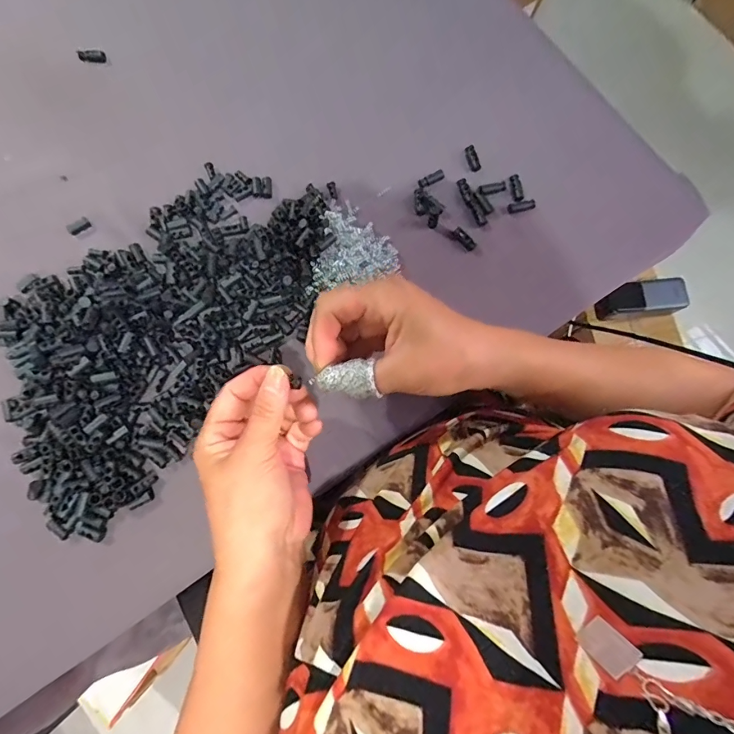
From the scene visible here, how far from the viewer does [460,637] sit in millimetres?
181

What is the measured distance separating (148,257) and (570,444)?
0.365m

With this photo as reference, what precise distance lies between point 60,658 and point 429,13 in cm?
85.1

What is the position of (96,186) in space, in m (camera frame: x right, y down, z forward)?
(-0.262, -0.175, 0.396)

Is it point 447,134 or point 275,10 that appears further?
point 447,134

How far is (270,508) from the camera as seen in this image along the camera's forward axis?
24.1 centimetres

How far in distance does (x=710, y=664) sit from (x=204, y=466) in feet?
0.841

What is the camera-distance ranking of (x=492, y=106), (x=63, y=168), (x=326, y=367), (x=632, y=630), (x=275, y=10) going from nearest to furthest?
(x=632, y=630) < (x=326, y=367) < (x=63, y=168) < (x=275, y=10) < (x=492, y=106)

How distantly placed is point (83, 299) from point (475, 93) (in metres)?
0.546

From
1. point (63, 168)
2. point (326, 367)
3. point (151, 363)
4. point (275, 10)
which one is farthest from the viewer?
point (275, 10)

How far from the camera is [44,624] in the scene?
1.307ft

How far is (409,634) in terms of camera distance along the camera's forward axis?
0.604 feet

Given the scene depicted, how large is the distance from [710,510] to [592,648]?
0.081 m

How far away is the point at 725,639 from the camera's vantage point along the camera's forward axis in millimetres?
153

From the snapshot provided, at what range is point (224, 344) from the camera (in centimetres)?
34.3

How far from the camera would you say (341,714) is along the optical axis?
0.174 metres

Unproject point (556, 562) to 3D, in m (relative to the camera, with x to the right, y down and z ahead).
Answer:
(0.091, 0.094, 0.196)

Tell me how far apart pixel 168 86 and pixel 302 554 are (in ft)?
1.978

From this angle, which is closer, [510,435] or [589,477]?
[589,477]

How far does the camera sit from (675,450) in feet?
0.670

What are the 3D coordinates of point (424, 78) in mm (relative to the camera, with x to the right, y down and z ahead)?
(81, -404, 572)

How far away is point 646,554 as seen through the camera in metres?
0.183

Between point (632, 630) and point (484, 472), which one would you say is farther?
point (484, 472)
